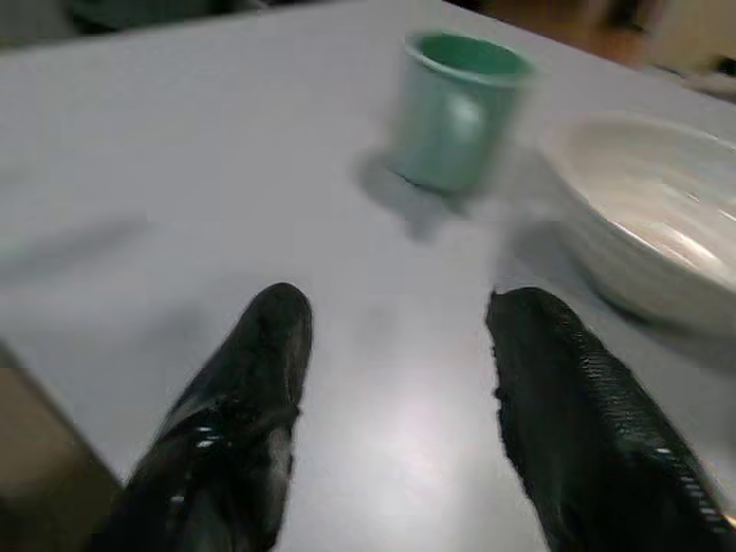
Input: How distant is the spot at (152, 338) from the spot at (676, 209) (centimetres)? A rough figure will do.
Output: 30 centimetres.
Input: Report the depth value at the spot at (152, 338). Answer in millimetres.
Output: 199 millimetres.
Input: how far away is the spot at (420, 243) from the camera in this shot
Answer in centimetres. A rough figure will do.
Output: 27 centimetres.
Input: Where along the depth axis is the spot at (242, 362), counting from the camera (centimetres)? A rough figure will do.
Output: 7 centimetres.
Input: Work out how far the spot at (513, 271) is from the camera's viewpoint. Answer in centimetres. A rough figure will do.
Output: 26 centimetres.
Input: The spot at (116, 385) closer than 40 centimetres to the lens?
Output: Yes.
